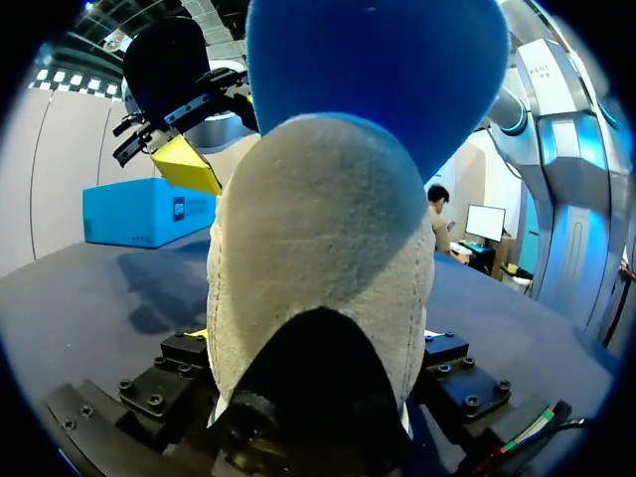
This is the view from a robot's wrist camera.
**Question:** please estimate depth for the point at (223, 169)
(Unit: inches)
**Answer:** 93.3 inches.

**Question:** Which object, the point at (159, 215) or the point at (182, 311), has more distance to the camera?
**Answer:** The point at (159, 215) is more distant.

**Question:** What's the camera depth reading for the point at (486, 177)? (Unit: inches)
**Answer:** Roughly 87.4 inches.

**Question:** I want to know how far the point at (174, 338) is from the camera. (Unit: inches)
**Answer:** 2.9 inches from the camera.

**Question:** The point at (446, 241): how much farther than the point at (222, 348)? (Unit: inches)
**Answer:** 58.3 inches farther.

